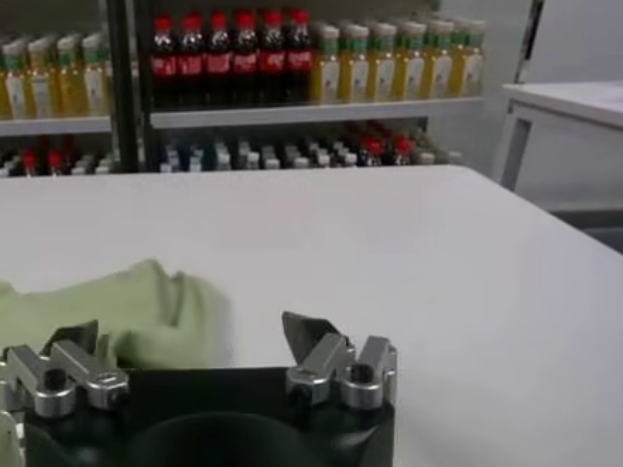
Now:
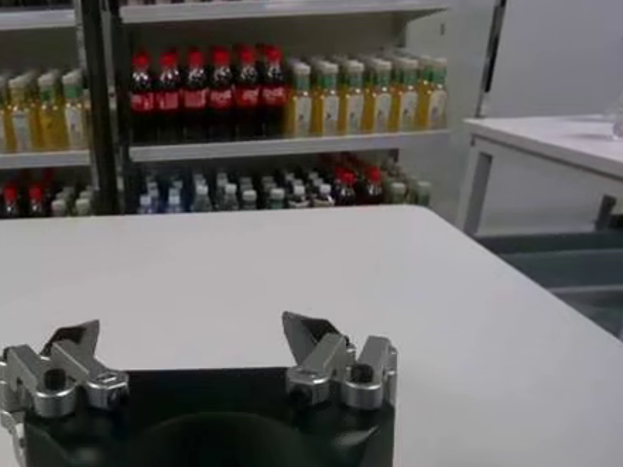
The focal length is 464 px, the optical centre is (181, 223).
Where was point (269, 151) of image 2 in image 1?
[293, 119]
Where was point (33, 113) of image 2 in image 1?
[53, 78]
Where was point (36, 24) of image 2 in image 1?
out of view
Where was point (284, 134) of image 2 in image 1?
[310, 101]
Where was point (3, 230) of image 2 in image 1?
[27, 186]
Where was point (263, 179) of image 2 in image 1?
[286, 149]
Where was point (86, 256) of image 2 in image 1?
[114, 210]
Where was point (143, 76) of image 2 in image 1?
[165, 40]
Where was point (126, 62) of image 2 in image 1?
[147, 25]
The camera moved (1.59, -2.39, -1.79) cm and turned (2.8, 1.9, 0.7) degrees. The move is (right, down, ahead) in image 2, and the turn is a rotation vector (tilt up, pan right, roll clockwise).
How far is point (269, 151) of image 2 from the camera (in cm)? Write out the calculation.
In image 1: (293, 119)
Lens distortion: small
With the camera's turn undone = (293, 119) rotated by (-2.8, -1.9, -0.7) degrees = (275, 142)
Shift in y = 142 - 151 = -9 px, too small to triangulate
Depth ~ 128.1 cm
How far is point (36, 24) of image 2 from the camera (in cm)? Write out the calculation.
In image 1: out of view, so can't triangulate
Depth ~ 120.6 cm
